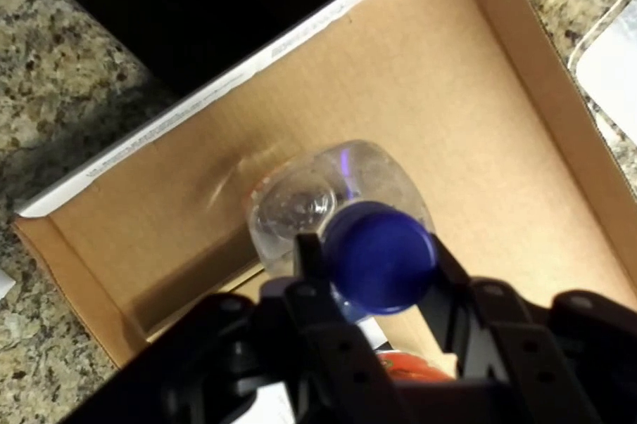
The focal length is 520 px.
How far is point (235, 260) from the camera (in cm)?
34.2
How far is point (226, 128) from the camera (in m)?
0.331
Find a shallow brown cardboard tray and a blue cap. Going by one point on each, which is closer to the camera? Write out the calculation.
Shallow brown cardboard tray: pixel (429, 76), depth ≈ 34.2 cm
Blue cap: pixel (379, 249), depth ≈ 14.3 cm
Depths: 14.3 < 34.2
Closer to the camera: blue cap
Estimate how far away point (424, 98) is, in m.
0.344
